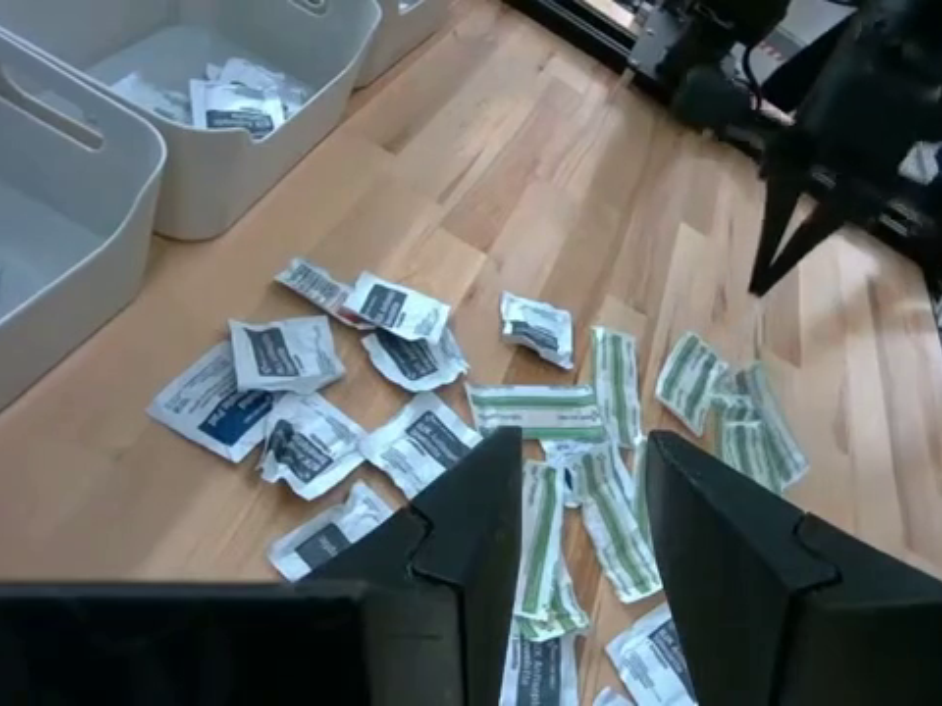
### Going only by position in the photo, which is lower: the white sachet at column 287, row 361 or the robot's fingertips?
the robot's fingertips

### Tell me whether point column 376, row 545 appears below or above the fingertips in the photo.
below

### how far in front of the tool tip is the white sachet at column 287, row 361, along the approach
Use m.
0.199

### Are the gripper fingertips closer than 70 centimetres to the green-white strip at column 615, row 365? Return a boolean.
true

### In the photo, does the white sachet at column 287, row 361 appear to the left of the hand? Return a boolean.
true

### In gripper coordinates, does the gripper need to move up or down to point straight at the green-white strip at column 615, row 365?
down

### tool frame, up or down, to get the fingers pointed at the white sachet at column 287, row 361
down

